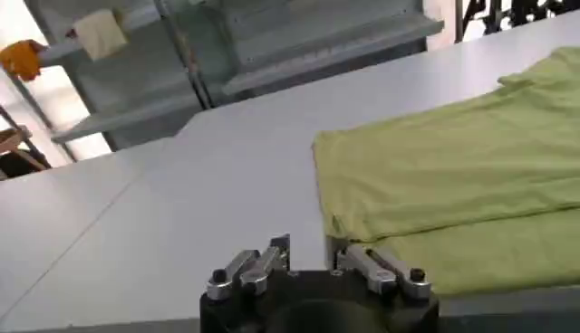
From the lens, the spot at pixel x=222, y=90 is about 1.28 m away.
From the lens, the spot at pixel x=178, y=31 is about 1.07 m away.
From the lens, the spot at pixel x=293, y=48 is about 1.47 m away.
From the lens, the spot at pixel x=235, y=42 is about 1.50 m away.
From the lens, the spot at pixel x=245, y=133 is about 0.58 m away.
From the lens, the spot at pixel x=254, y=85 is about 1.26 m away.
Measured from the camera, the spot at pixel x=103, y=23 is 1.17 m away.
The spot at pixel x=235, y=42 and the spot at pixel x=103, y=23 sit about 0.57 m from each other.
